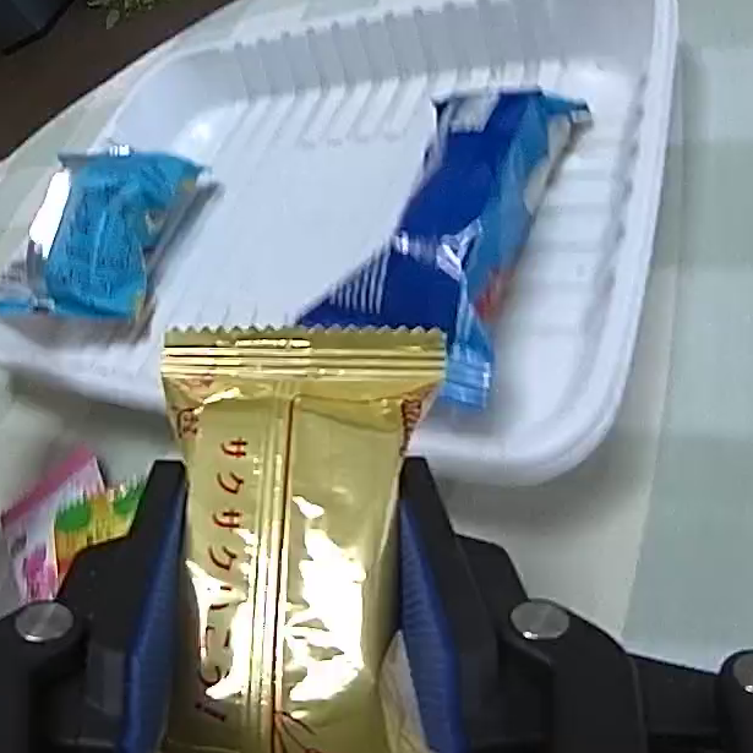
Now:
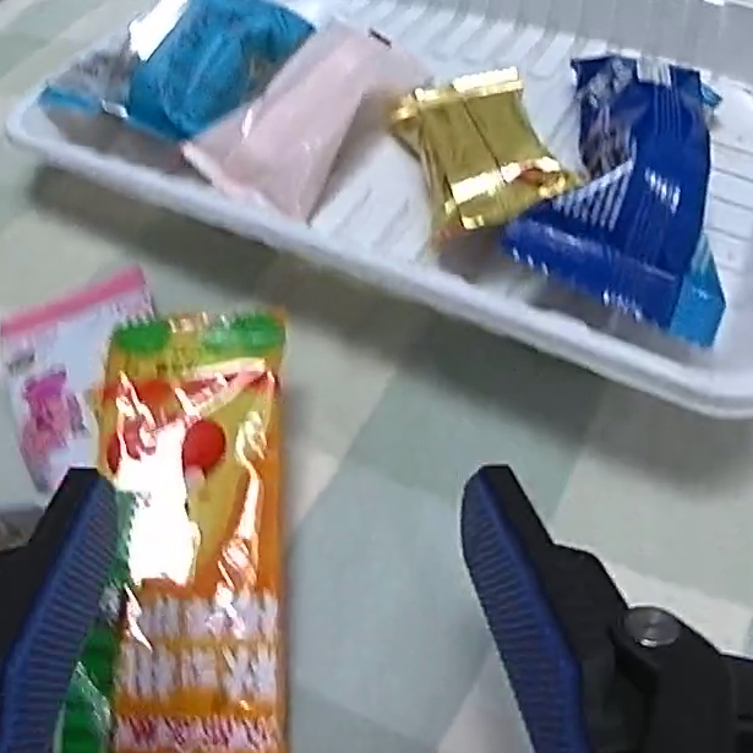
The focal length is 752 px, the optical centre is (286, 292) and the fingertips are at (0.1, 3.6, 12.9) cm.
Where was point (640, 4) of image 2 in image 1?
[470, 23]
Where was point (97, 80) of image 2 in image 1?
[22, 283]
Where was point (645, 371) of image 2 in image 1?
[453, 458]
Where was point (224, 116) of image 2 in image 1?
[127, 284]
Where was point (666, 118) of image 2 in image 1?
[476, 163]
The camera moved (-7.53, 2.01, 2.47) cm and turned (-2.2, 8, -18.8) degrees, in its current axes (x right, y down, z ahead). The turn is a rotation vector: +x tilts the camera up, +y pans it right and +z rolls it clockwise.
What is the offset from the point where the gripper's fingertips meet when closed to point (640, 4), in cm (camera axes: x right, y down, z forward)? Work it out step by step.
Same point in image 1: (470, 23)
Lens distortion: too large to triangulate
Depth ≈ 26.1 cm
Right of the camera ≈ 14.2 cm
Down from the camera ≈ -11.5 cm
From the fingertips = (right, down, depth) − fingertips = (14.2, -11.5, 26.1) − (0.1, 3.6, 12.9) = (14.1, -15.1, 13.2) cm
If I closed now, would that point be between the fingertips? no
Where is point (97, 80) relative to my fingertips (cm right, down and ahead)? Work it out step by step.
Same point in image 1: (22, 283)
Lens distortion: small
Without the rotation = (22, 283) rotated by (2.2, -8, 18.8) degrees = (-79, 145)
Parallax in x = -79 − 97 = -176 px
Pixels from centre = -79 − 286 = -365 px
Depth = (focal length × move right − pixels from centre × move ahead) / parallax = (752 × (-7.53) − (-365) × 2.47) / (-176) = (-5662.56 − (-901.55)) / (-176) = -4761.01 / (-176) = 27.1 cm
Right of the camera ≈ -7.1 cm
Down from the camera ≈ -8.0 cm
From the fingertips = (right, down, depth) − fingertips = (-7.1, -8.0, 27.1) − (0.1, 3.6, 12.9) = (-7.2, -11.6, 14.2) cm
If I closed now, would that point be between the fingertips? no
